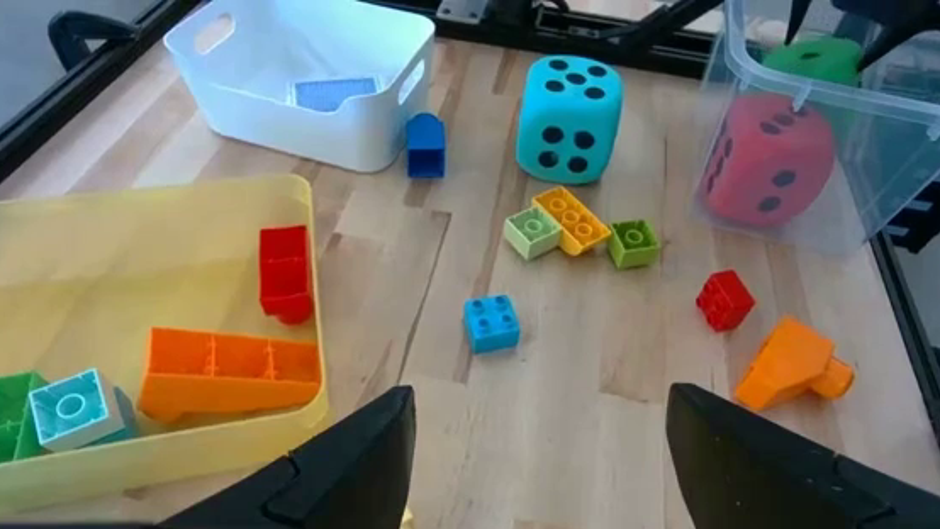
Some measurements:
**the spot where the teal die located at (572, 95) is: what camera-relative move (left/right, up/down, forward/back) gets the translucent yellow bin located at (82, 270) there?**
Right by 36.0 cm, up by 14.3 cm, forward by 4.6 cm.

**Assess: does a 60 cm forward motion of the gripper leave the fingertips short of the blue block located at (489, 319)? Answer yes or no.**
No.

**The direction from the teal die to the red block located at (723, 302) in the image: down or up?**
Down.

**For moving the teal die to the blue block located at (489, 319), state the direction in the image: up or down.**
Down.

